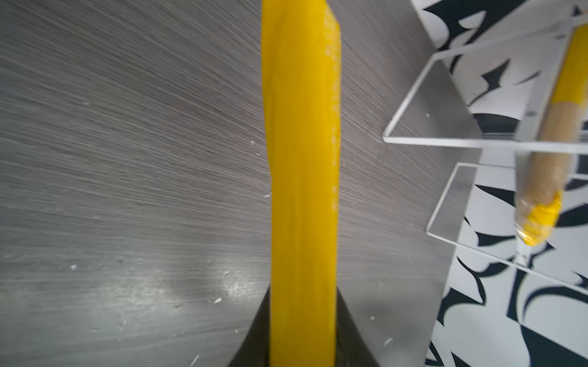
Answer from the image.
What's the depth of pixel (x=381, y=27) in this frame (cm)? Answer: 29cm
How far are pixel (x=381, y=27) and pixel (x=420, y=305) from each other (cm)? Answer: 60cm
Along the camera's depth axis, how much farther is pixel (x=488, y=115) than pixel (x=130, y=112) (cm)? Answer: 42cm
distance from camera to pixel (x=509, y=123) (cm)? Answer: 58cm
